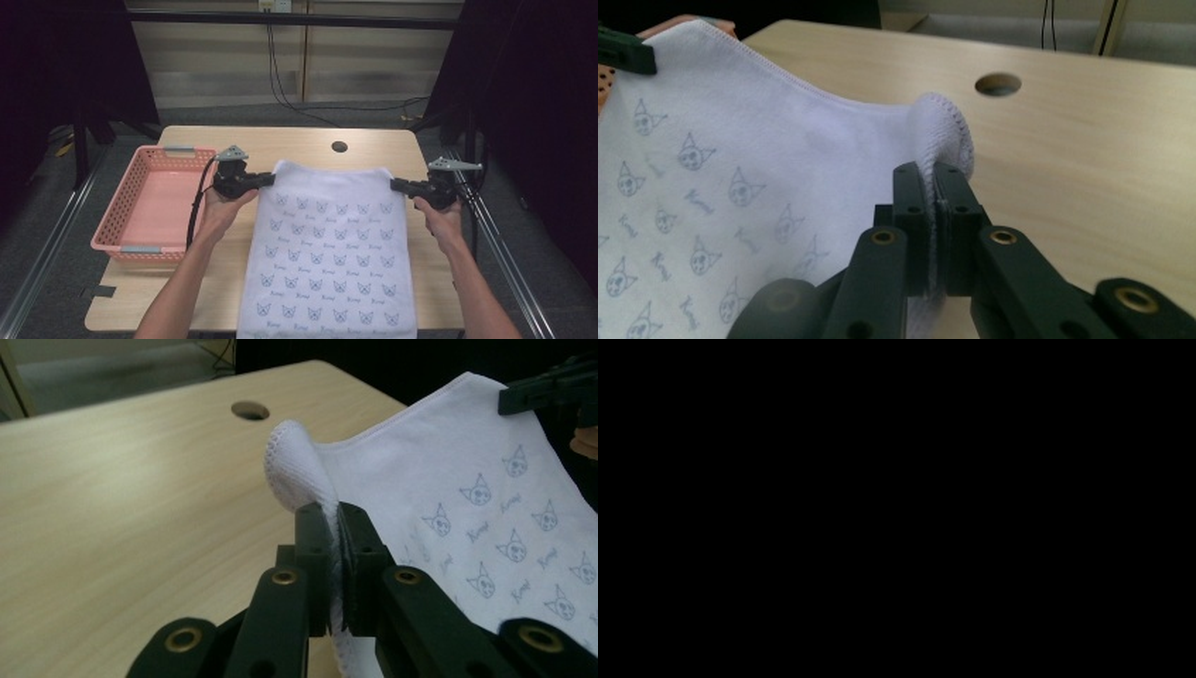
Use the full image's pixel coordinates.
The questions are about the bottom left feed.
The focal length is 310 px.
Prompt: Work out how far the white towel located at <492, 501> is from the camera's viewpoint. [metres]
Response: 0.249 m

Prompt: What is the distance between the camera and the spot at pixel <56, 534> in metres?
Response: 0.218 m

Prompt: i need the depth for the spot at pixel <27, 598>
[metres]
Response: 0.186 m

Prompt: What's the range from the camera to the spot at pixel <509, 550> in metres?
Response: 0.238 m

